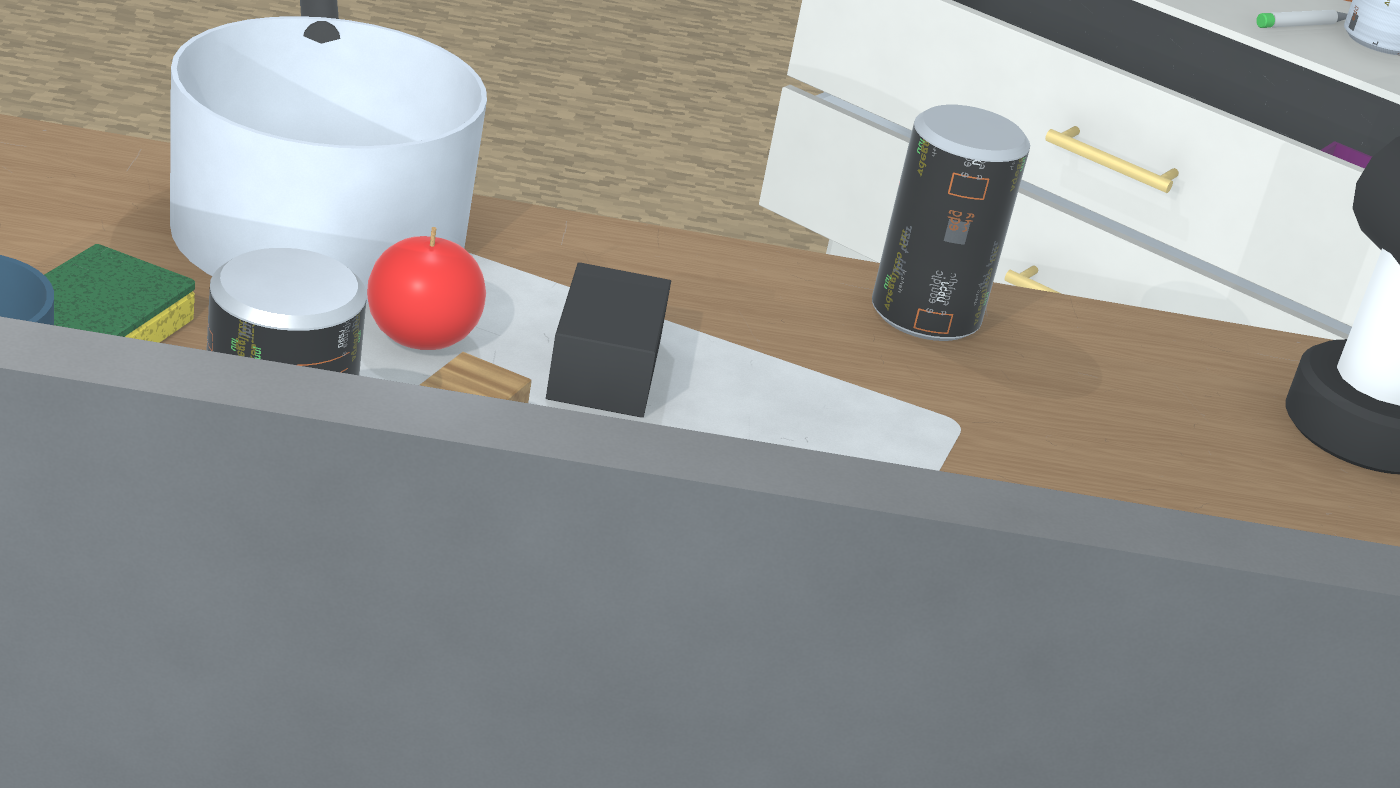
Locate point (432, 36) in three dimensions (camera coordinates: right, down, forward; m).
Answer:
(-0.416, -0.556, 3.217)

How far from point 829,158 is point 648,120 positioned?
3.992 feet

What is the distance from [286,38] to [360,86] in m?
0.051

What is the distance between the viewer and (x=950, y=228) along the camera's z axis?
45.28 inches

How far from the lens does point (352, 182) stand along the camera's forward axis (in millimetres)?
1073

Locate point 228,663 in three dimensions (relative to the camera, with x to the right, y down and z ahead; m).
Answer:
(-0.108, 0.062, 0.475)

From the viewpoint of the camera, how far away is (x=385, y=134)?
1.229 metres

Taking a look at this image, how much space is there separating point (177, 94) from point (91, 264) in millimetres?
104

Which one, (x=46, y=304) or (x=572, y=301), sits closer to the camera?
(x=46, y=304)

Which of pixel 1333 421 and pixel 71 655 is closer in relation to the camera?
pixel 71 655

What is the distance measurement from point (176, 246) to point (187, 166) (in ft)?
0.189

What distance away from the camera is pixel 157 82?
291.6 centimetres

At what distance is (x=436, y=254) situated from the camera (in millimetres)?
1063

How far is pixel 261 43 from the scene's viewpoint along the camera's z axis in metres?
1.187

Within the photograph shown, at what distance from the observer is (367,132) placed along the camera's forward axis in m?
1.232

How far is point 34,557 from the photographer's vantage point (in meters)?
0.462

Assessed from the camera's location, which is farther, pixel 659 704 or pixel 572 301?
pixel 572 301

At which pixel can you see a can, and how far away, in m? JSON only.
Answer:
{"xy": [949, 221], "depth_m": 1.148}
